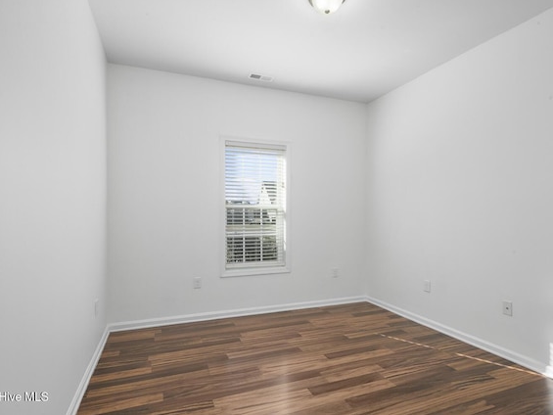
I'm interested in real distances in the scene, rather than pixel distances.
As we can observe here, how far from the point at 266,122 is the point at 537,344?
131 inches

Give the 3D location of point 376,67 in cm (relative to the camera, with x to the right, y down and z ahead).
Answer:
(106, -150, 330)

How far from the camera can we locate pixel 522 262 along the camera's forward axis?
2.53 m

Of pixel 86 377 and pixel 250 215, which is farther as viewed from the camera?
pixel 250 215

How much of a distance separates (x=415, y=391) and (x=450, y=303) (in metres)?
1.36

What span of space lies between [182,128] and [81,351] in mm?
2332

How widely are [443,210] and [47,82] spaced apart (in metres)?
3.39

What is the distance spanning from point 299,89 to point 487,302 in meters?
3.04

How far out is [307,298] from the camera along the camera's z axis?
403cm

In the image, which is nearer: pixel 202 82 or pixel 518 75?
pixel 518 75

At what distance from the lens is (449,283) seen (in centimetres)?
315

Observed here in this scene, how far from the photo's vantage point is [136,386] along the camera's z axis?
2.13 m

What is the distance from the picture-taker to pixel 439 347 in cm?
280

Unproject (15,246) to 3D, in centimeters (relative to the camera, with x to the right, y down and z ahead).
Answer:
(-94, 14, 109)

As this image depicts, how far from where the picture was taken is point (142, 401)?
195 centimetres

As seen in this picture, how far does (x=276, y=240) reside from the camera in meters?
3.97

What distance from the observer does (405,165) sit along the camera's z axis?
3.73m

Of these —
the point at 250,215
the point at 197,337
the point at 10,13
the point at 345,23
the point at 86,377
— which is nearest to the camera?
the point at 10,13

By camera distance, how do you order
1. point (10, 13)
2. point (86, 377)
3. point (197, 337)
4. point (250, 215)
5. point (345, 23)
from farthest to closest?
point (250, 215)
point (197, 337)
point (345, 23)
point (86, 377)
point (10, 13)

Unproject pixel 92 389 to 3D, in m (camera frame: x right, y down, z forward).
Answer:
(-1.25, 1.24, 2.08)

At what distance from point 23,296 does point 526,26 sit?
3704mm

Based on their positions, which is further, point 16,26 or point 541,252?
point 541,252

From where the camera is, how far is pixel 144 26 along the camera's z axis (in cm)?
255
